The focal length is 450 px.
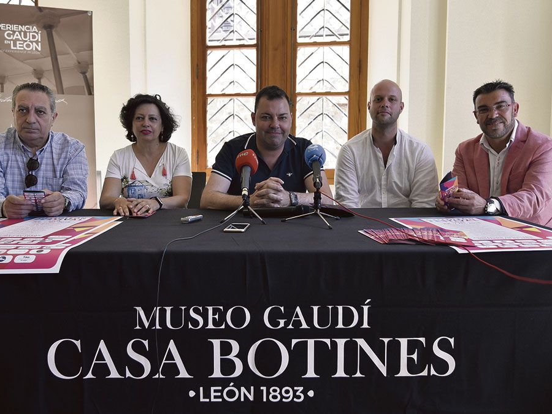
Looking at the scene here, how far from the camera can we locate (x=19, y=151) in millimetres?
1946

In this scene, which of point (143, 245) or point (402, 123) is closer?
point (143, 245)

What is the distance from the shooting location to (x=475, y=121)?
344 cm

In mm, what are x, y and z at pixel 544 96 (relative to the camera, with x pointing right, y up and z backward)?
(2015, 832, -3528)

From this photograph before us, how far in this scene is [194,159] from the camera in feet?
13.8

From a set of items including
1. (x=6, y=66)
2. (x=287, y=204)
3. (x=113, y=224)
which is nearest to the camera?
(x=113, y=224)

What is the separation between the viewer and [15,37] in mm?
3098

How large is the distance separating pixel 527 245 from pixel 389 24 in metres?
2.95

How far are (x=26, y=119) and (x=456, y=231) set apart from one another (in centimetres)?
176

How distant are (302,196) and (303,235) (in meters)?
0.74

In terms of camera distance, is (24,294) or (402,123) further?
(402,123)

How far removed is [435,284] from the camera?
3.65 feet

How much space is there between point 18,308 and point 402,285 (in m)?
0.92

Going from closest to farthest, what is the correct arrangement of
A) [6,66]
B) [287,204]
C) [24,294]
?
[24,294] < [287,204] < [6,66]

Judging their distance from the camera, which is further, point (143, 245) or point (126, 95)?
point (126, 95)

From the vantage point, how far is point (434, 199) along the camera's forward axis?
240cm

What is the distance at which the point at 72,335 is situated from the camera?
3.43 feet

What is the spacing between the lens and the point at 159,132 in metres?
2.50

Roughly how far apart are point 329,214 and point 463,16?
8.33 ft

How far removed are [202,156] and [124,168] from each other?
1.79 m

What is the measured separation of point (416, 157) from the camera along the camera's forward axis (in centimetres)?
245

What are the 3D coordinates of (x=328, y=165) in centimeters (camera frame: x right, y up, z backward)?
(48, 38, -416)

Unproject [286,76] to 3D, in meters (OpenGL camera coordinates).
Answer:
(0.09, 1.17, -4.05)
